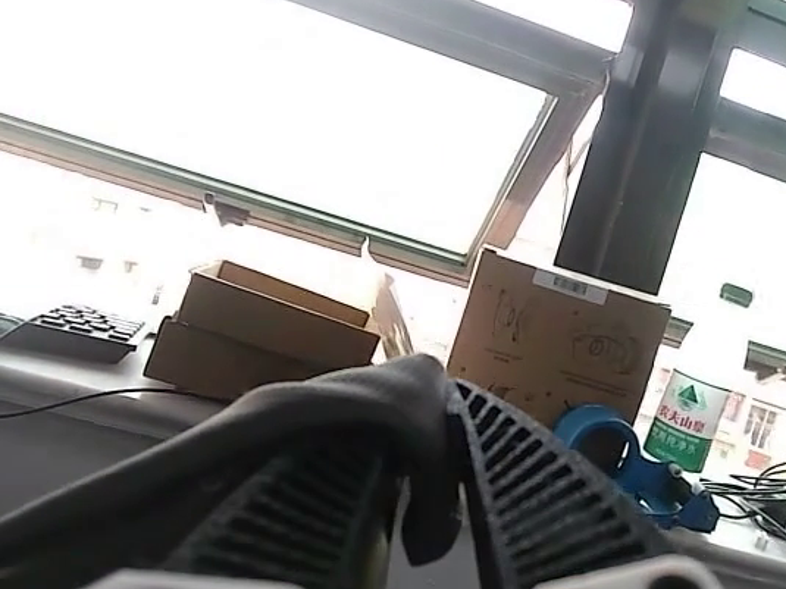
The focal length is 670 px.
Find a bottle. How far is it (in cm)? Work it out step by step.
Pixel: (686, 425)
Endpoints: (671, 459), (740, 288)
Size in the image = sqrt((740 - 671)^2 + (459 - 288)^2) = 184 px
True size: about 15.5 cm
Distance from the camera = focal length * true size / size in the image = 670 * 15.5 / 184 = 56.4 cm
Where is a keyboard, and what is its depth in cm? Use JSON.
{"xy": [74, 329], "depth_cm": 57.8}
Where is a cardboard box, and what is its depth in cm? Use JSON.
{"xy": [566, 335], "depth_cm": 56.9}
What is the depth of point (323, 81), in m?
0.855
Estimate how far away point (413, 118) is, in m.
0.872
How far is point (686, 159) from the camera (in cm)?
64.3
